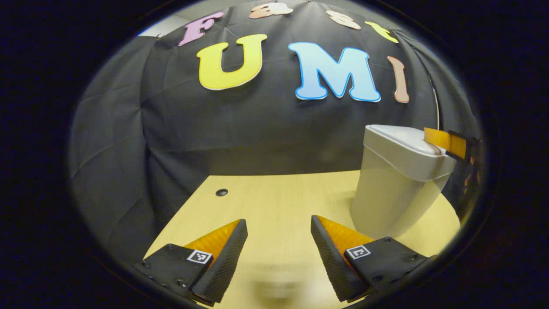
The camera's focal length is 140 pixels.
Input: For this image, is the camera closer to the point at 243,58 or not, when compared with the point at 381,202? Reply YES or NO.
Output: NO
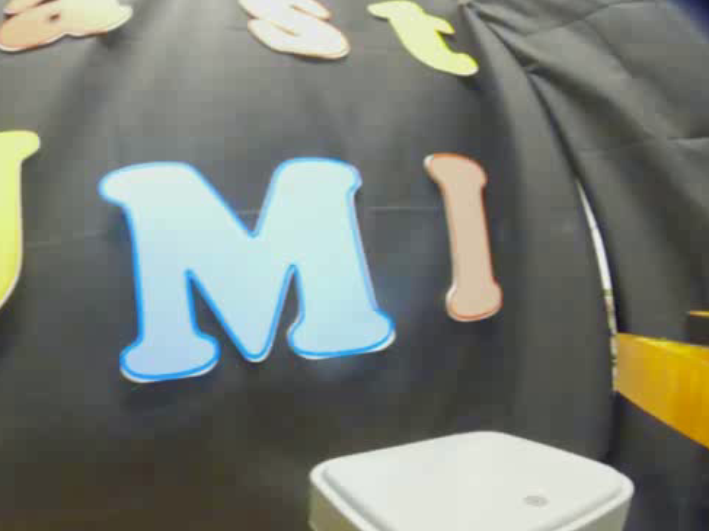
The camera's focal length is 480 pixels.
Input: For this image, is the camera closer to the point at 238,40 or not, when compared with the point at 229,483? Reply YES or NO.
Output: NO
